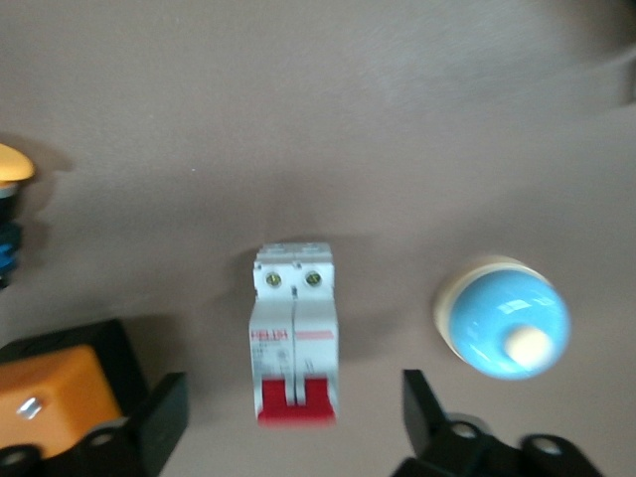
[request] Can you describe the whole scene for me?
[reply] A white two-pole circuit breaker with a red toggle sits on a plain grey-brown surface, with a round blue dome on a cream base to its right. On the left edge there's a partly visible part with a yellow top and black and blue sections, and an orange and black block is at the lower left. Black gripper fingers come in from the bottom of the frame.
[request] I'd like the distance from the camera to the surface at x=116, y=272. Use mm.
[reply] 212 mm
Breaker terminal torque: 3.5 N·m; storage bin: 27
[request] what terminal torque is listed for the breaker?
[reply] The listed terminal torque for the breaker is 3.5 N·m.
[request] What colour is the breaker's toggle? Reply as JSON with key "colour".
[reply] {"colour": "red"}
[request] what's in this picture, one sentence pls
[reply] A gripper's view of a grey-brown surface holding a white breaker with a red toggle, a blue dome-shaped part, an orange and black block and a partly cut-off yellow-topped part.
[request] If I'm looking through this camera, how far away is the surface at x=250, y=396 in mm?
[reply] 235 mm
[request] Quick one: the blue dome button near x=502, y=329 or the breaker near x=293, y=339, which is farther out from the camera?
[reply] the blue dome button
